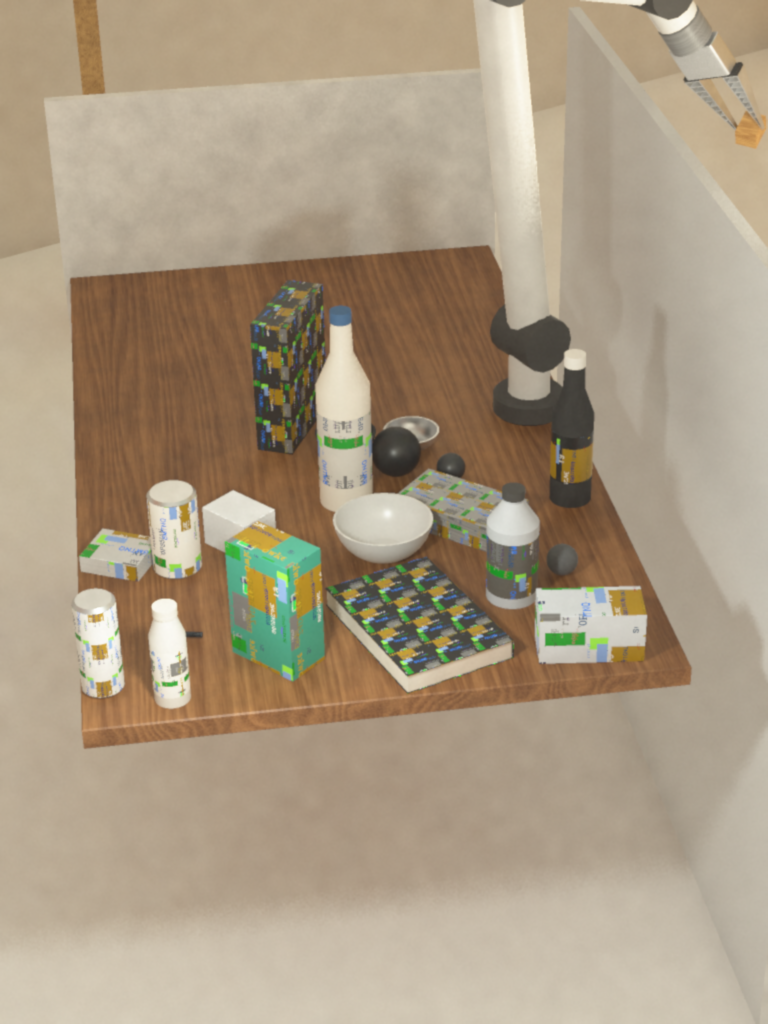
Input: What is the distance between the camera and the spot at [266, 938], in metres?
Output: The spot at [266, 938] sits about 2.98 meters away.
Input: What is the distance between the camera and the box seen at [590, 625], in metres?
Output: The box seen at [590, 625] sits about 2.43 meters away.
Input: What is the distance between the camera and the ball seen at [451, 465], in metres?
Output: The ball seen at [451, 465] sits about 2.82 meters away.
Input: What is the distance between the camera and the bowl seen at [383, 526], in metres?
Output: The bowl seen at [383, 526] sits about 2.73 meters away.
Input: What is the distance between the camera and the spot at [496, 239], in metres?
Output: The spot at [496, 239] sits about 5.21 meters away.
